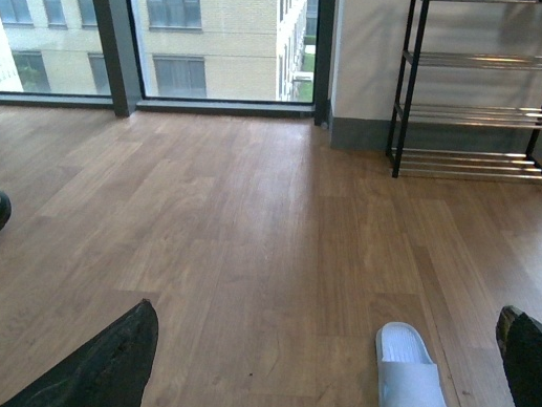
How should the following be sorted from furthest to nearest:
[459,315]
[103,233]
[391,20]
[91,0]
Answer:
[91,0]
[391,20]
[103,233]
[459,315]

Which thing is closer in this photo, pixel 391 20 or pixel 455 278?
pixel 455 278

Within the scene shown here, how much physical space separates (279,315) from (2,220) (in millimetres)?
734

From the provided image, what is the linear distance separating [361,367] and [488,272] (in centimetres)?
40.3

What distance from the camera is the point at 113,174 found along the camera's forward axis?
1.326m

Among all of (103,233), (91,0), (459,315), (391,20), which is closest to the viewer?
(459,315)

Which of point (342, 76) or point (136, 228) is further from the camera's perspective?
point (342, 76)

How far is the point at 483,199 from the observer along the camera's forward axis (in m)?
1.170

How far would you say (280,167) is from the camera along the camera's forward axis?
1.370 meters

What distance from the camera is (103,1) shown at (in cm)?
167.7

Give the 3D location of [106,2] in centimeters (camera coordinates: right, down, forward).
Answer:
(-63.5, -77.4, 167.5)

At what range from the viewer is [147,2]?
1.772m

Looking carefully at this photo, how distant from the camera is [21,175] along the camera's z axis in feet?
4.337

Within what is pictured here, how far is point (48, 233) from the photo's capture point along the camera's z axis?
103.7cm

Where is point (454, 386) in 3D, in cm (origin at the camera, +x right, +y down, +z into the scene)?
(29.5, 29.4, 64.3)

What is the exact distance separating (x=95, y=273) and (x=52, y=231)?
235 millimetres

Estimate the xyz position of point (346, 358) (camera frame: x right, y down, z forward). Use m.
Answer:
(0.129, 0.264, 0.695)

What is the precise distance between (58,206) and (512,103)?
145.3cm

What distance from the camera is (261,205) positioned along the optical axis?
1.154 m

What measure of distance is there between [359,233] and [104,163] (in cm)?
88.2

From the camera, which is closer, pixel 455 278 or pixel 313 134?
pixel 455 278

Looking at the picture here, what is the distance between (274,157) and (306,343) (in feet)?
2.695

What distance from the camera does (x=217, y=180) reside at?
50.63 inches
